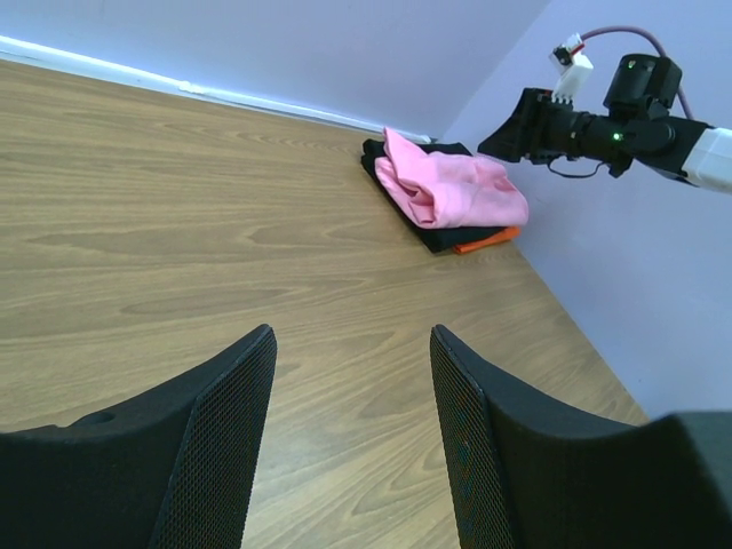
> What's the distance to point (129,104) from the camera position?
It's about 498 millimeters away.
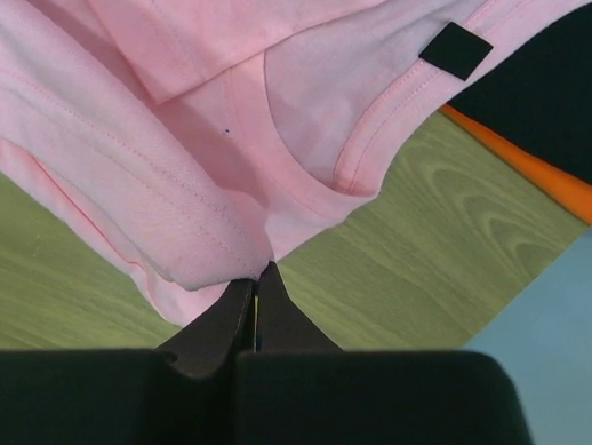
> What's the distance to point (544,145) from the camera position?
It's about 206 millimeters away.
